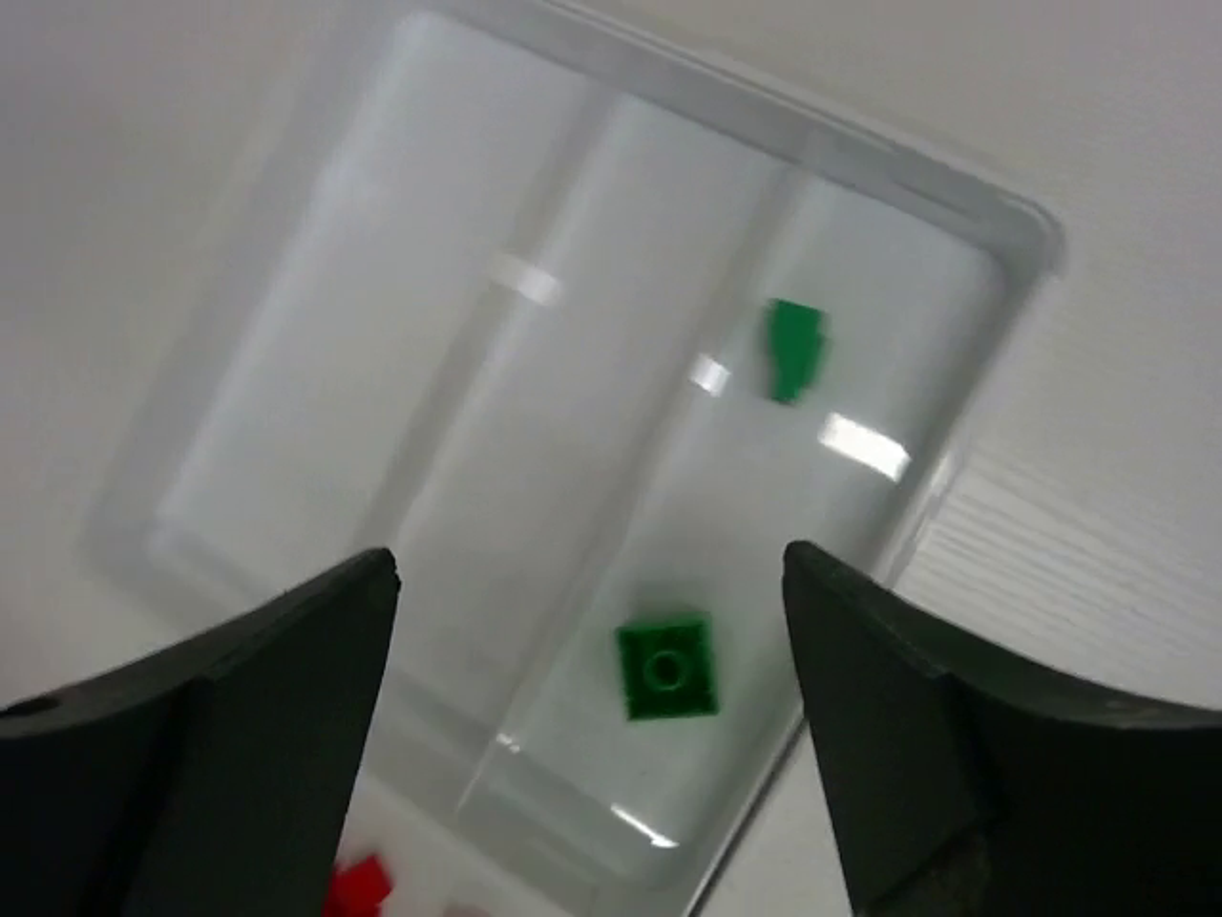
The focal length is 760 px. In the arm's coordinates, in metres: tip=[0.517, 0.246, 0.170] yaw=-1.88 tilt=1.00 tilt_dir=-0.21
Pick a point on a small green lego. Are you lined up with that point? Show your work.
Small green lego: pixel (669, 673)
Spot straight below the gripper: (660, 558)
Error right in the image ≈ 0.004 m
Error up in the image ≈ -0.038 m
Image right, in the arm's axes = (cos(yaw), sin(yaw)) = (cos(-1.88), sin(-1.88)) = (-0.304, -0.953)
Image up, in the arm's axes = (-sin(yaw), cos(yaw)) = (0.953, -0.304)
Move = error right × image right + error up × image up = 0.004 × (-0.304, -0.953) + (-0.038) × (0.953, -0.304) = (-0.037, 0.008) m
Target = tip + move = (0.517, 0.246) + (-0.037, 0.008) = (0.480, 0.254) m
Length of the move = √((-0.037)² + 0.008²) = 0.038 m
Lined up (within 0.02 m)? 0.038 ≥ 0.02, so no
